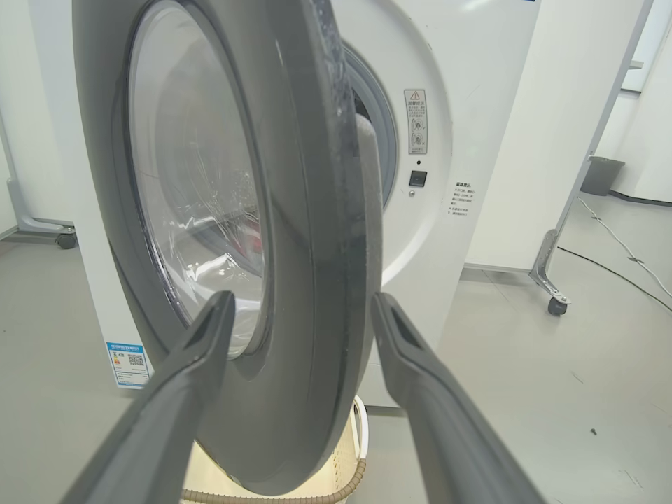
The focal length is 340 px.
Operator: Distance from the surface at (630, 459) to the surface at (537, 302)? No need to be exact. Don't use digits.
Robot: Sixty-two centimetres
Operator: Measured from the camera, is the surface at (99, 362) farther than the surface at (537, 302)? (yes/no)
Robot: No
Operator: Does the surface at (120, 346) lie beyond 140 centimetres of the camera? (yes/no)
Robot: No
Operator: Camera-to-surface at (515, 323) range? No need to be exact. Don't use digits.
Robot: One hundred eight centimetres
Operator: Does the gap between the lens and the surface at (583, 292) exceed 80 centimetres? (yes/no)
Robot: Yes
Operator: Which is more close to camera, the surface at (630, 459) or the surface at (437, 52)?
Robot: The surface at (437, 52)
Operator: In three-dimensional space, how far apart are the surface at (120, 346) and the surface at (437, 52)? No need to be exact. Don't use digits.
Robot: Sixty-five centimetres
